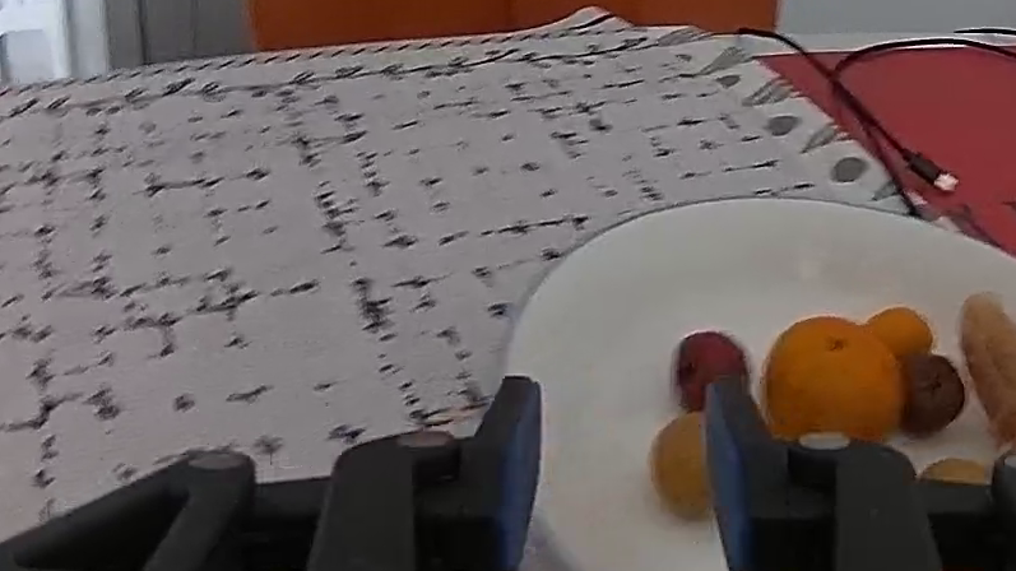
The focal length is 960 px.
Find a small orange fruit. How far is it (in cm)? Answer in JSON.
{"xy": [831, 379], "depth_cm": 25.7}
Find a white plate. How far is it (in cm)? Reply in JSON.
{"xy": [598, 333], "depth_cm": 27.0}
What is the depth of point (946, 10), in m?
1.03
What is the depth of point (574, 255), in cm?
28.1
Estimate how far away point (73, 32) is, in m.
1.46
